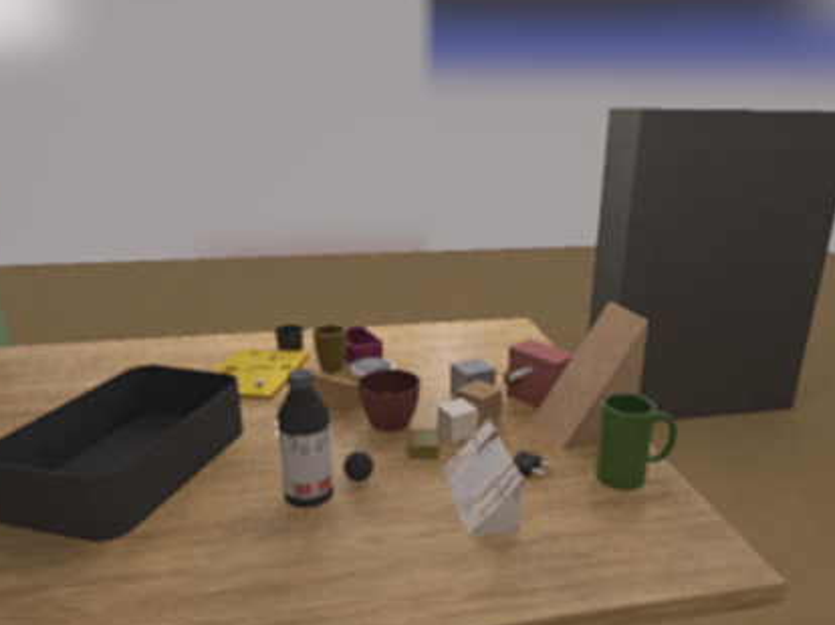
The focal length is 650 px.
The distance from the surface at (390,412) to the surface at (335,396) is 123 mm.
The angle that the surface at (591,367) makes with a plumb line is 34 deg.
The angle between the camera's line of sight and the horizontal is 18 deg.
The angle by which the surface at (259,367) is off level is 0 deg.
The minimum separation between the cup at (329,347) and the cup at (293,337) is 78 mm.
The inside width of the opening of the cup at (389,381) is 91 mm.
